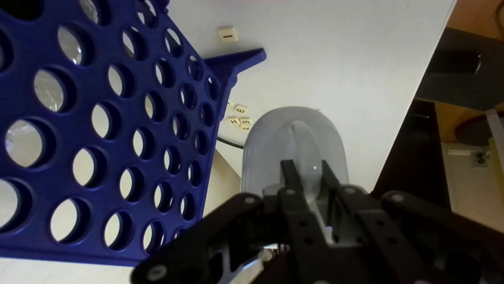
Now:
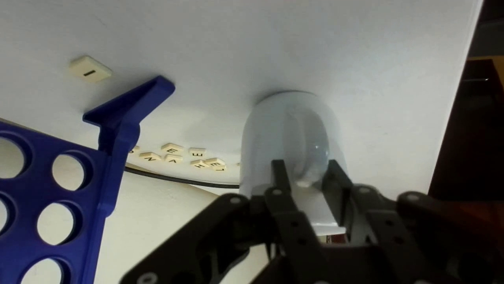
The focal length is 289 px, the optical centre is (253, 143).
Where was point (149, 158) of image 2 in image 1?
hidden
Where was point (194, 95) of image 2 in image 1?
[272, 64]
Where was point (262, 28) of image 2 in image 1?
[332, 36]
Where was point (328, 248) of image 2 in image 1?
on the gripper
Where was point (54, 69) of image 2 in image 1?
[207, 29]
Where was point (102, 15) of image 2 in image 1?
[261, 10]
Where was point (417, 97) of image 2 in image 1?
[391, 95]
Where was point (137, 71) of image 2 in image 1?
[252, 42]
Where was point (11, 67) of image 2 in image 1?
[182, 22]
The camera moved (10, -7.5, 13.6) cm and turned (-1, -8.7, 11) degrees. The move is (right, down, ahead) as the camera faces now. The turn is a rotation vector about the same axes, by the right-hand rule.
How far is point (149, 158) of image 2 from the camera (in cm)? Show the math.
Match in image 1: hidden, so can't triangulate
Depth ≈ 32.6 cm
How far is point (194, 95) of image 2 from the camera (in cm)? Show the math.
Match in image 1: (272, 64)
Lens distortion: small
Without the rotation = (272, 64) rotated by (1, 8.7, -11) degrees = (300, 51)
Shift in x = 300 − 194 = 106 px
Pixels from centre = 300 − 253 = 47 px
Depth = (focal length × move right − pixels from centre × move ahead) ÷ shift = (289 × 10 − 47 × 13.6) ÷ 106 = (2890 − 639.2) ÷ 106 = 2250.8 ÷ 106 = 21.2 cm
